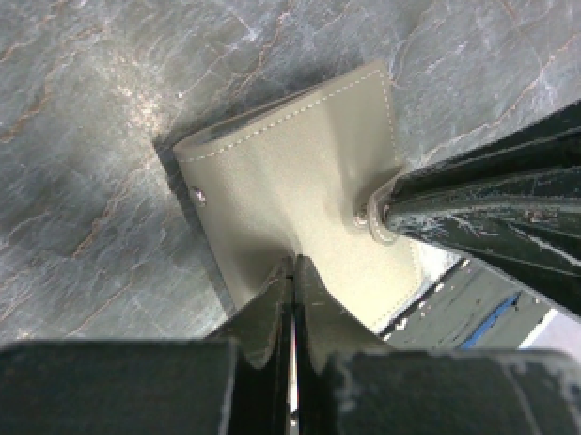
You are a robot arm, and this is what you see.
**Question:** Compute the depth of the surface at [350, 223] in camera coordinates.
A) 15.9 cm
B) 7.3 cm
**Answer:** A)

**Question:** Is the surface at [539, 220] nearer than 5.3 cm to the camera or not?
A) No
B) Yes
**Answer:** A)

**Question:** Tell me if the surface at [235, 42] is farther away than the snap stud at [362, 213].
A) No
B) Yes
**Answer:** A)

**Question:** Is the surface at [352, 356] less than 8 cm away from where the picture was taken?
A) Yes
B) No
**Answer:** A)

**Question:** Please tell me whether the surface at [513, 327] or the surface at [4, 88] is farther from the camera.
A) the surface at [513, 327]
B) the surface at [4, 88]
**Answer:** A)

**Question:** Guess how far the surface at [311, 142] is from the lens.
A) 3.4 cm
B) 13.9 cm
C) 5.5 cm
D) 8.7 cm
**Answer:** B)

